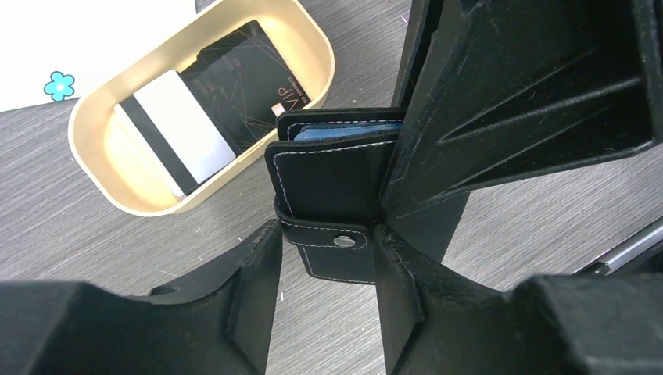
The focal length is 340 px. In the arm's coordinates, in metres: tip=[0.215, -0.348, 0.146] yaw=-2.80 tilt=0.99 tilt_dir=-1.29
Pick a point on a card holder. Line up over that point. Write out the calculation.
Card holder: at (328, 176)
Where the gripper would land: (325, 230)
Error right in the picture ≈ -0.002 m
Error up in the picture ≈ 0.020 m
Picture right, in the arm's axes = (cos(yaw), sin(yaw)) = (cos(-2.80), sin(-2.80)) = (-0.942, -0.335)
Picture up, in the arm's axes = (-sin(yaw), cos(yaw)) = (0.335, -0.942)
Move = error right × picture right + error up × picture up = -0.002 × (-0.942, -0.335) + 0.020 × (0.335, -0.942) = (0.009, -0.018) m
New position = tip + move = (0.215, -0.348) + (0.009, -0.018) = (0.224, -0.366) m
Length of the move = √(0.009² + (-0.018)²) = 0.02012 m
Already lined up (within 0.02 m)? 0.02012 ≥ 0.02, so no
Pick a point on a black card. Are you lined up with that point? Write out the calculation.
Black card: at (245, 74)
Where the gripper would land: (325, 230)
Error right in the picture ≈ -0.055 m
Error up in the picture ≈ 0.121 m
Picture right, in the arm's axes = (cos(yaw), sin(yaw)) = (cos(-2.80), sin(-2.80)) = (-0.942, -0.335)
Picture up, in the arm's axes = (-sin(yaw), cos(yaw)) = (0.335, -0.942)
Move = error right × picture right + error up × picture up = -0.055 × (-0.942, -0.335) + 0.121 × (0.335, -0.942) = (0.092, -0.096) m
New position = tip + move = (0.215, -0.348) + (0.092, -0.096) = (0.307, -0.444) m
Length of the move = √(0.092² + (-0.096)²) = 0.133 m
Lined up (within 0.02 m)? 0.133 ≥ 0.02, so no
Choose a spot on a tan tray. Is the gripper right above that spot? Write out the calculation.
Tan tray: at (97, 137)
Where the gripper would land: (325, 230)
Error right in the picture ≈ -0.160 m
Error up in the picture ≈ 0.066 m
Picture right, in the arm's axes = (cos(yaw), sin(yaw)) = (cos(-2.80), sin(-2.80)) = (-0.942, -0.335)
Picture up, in the arm's axes = (-sin(yaw), cos(yaw)) = (0.335, -0.942)
Move = error right × picture right + error up × picture up = -0.160 × (-0.942, -0.335) + 0.066 × (0.335, -0.942) = (0.173, -0.009) m
New position = tip + move = (0.215, -0.348) + (0.173, -0.009) = (0.388, -0.357) m
Length of the move = √(0.173² + (-0.009)²) = 0.173 m
Lined up (within 0.02 m)? 0.173 ≥ 0.02, so no
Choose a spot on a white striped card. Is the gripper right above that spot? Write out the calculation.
White striped card: at (176, 117)
Where the gripper would land: (325, 230)
Error right in the picture ≈ -0.105 m
Error up in the picture ≈ 0.084 m
Picture right, in the arm's axes = (cos(yaw), sin(yaw)) = (cos(-2.80), sin(-2.80)) = (-0.942, -0.335)
Picture up, in the arm's axes = (-sin(yaw), cos(yaw)) = (0.335, -0.942)
Move = error right × picture right + error up × picture up = -0.105 × (-0.942, -0.335) + 0.084 × (0.335, -0.942) = (0.127, -0.044) m
New position = tip + move = (0.215, -0.348) + (0.127, -0.044) = (0.342, -0.392) m
Length of the move = √(0.127² + (-0.044)²) = 0.134 m
Lined up (within 0.02 m)? 0.134 ≥ 0.02, so no
